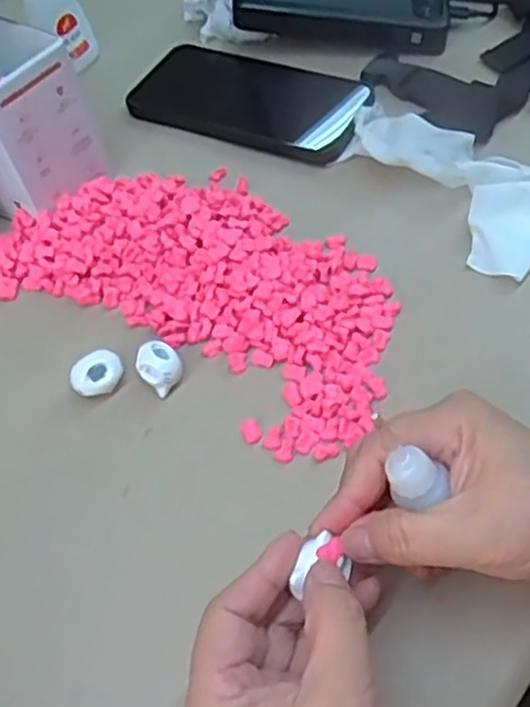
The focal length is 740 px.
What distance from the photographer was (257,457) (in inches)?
14.20

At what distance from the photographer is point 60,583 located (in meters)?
0.35

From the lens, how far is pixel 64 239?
444mm

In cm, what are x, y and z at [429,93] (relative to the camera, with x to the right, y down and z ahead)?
(11.3, -17.9, 49.4)

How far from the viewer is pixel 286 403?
372mm

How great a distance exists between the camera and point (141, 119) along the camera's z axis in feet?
1.72

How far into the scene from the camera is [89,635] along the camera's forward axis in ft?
1.08

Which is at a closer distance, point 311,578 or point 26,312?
point 311,578

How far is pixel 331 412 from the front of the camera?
0.36m

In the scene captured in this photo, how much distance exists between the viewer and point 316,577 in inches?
10.58

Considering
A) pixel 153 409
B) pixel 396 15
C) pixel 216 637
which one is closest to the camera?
pixel 216 637

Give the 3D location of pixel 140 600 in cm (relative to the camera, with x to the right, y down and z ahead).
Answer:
(-5.3, 10.8, 33.6)

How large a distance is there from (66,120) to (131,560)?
257 millimetres

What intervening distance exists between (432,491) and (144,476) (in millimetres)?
154

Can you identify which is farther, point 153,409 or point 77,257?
point 77,257

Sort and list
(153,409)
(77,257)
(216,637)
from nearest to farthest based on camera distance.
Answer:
1. (216,637)
2. (153,409)
3. (77,257)

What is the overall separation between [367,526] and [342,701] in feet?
0.21

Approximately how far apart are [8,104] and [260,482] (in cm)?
24.4

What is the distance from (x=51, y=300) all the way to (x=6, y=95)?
0.11 meters

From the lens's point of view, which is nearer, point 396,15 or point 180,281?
point 180,281

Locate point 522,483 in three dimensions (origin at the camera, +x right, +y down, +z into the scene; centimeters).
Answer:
(9.3, 4.7, 25.9)

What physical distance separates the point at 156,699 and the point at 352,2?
1.491ft

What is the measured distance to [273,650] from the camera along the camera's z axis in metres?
0.28
